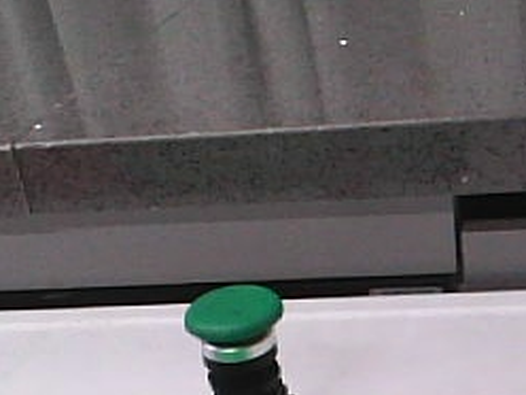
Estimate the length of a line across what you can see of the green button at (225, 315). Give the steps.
Real size ~ 3.7 cm
Opposite edges: (185, 315), (281, 315)
Apparent size = 281 - 185 = 96 px
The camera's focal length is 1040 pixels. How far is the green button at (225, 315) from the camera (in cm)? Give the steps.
Depth = focal length * real size / apparent size = 1040 * 3.7 / 96 = 40.1 cm
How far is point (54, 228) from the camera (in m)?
0.571
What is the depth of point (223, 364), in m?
0.398
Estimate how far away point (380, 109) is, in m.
0.532
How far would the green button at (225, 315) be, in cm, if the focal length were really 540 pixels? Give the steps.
Depth = focal length * real size / apparent size = 540 * 3.7 / 96 = 20.8 cm
